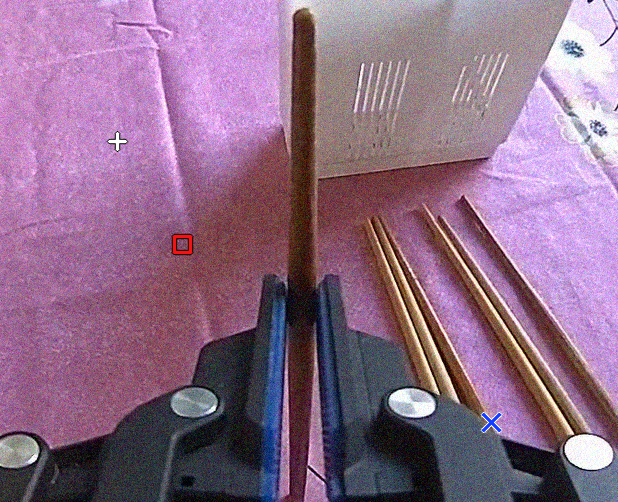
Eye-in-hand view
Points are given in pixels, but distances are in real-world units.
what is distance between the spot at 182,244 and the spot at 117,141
about 8.7 cm
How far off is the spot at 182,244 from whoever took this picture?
about 30.6 cm
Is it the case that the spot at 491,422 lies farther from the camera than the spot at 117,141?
nope
